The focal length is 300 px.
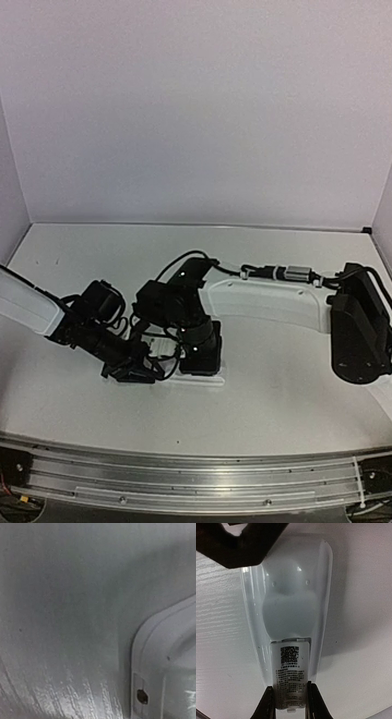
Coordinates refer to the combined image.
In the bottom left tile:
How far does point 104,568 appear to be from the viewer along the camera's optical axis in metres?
0.068

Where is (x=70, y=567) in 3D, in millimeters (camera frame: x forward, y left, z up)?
(62, 6, 11)

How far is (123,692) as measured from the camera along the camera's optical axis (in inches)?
3.66

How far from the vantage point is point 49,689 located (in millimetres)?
71

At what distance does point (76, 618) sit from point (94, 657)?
0.014 meters

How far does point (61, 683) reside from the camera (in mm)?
74

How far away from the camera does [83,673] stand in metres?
0.077

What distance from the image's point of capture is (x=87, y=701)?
83 millimetres

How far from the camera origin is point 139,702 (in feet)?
0.297

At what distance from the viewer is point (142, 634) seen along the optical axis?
8.4cm

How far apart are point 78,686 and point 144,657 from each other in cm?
2.0

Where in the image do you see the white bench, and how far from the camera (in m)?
(8, 523), 0.049 m

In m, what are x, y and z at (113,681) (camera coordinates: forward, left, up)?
(0.087, -0.004, -0.018)

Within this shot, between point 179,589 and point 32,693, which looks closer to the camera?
point 32,693

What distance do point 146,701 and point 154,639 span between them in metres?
0.020

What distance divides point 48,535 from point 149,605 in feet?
0.128
